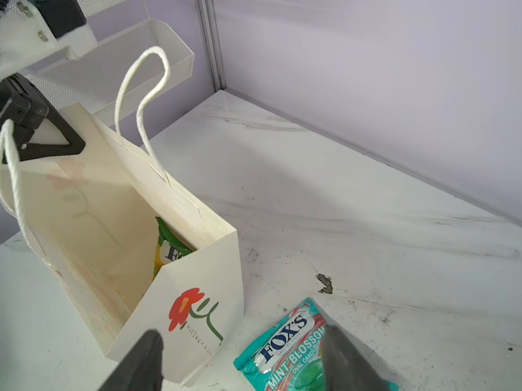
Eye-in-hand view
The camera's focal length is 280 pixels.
The lateral move that lines the hand up with the paper bag at (85, 202) is 0.18 metres left.
The gap between the jaw tips and the teal packet at (280, 362) is about 0.30 metres.
The lateral offset of the dark stain at (321, 277) from the gripper fingertips is 0.13 metres right.
The gripper's remaining advance to be level with the dark stain at (321, 277) is 0.26 metres.
